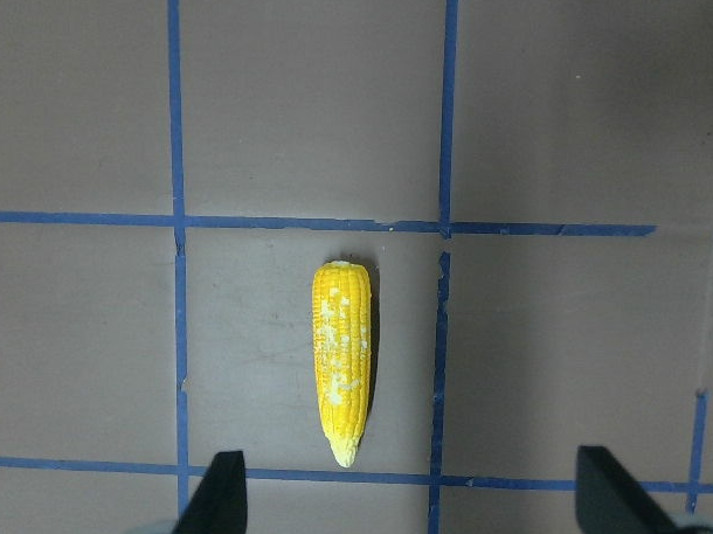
1. I want to know how far the point at (625, 209) is from the camera.
[1] 18.1cm
[2] 10.6cm
[3] 52.8cm
[4] 30.9cm
[3]
2. Determine the distance from the point at (4, 240) to the point at (6, 9).
[1] 12.2cm
[2] 22.7cm
[3] 42.1cm
[2]
3. What's the distance from my viewpoint to the point at (62, 97)?
[1] 54.0cm
[2] 28.7cm
[1]
4. how far away is the point at (575, 43) from the camera in this shot
[1] 51.1cm
[2] 130.5cm
[3] 81.7cm
[4] 32.0cm
[1]
